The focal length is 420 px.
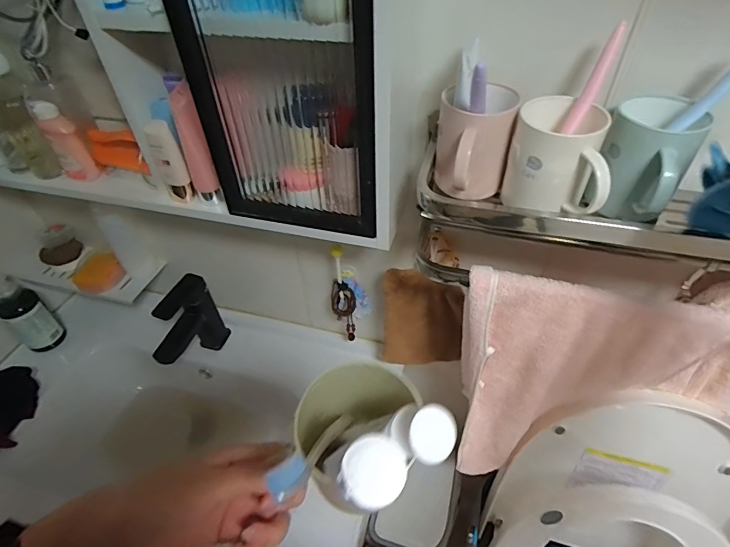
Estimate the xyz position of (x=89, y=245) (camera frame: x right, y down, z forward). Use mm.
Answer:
(-561, -56, 857)

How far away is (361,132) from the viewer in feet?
1.394

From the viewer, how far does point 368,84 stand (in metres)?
0.387

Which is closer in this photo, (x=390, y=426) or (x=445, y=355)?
(x=390, y=426)

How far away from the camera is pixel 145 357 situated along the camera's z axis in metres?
0.837

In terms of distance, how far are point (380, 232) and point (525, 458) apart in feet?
1.890

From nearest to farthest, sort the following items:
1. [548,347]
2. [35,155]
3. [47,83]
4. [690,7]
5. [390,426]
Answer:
[390,426] < [690,7] < [548,347] < [47,83] < [35,155]

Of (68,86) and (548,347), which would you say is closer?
(548,347)

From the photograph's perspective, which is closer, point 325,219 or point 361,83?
point 361,83

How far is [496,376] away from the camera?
56.6 cm

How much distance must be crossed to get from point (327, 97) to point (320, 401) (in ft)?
0.957

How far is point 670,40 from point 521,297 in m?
0.278

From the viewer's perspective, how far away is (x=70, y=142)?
583 millimetres

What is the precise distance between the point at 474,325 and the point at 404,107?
0.259 meters

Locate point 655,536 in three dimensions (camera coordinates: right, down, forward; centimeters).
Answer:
(57.2, 51.9, 82.9)

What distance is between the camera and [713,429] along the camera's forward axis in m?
0.645

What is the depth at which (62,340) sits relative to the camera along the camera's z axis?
2.806ft

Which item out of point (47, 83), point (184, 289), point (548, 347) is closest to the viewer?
point (548, 347)

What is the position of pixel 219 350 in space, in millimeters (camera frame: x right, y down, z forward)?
(-300, 160, 871)

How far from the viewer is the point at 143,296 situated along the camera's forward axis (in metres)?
0.837

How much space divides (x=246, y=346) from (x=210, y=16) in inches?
24.71

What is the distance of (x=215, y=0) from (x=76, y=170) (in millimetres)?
379

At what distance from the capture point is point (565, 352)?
501 mm
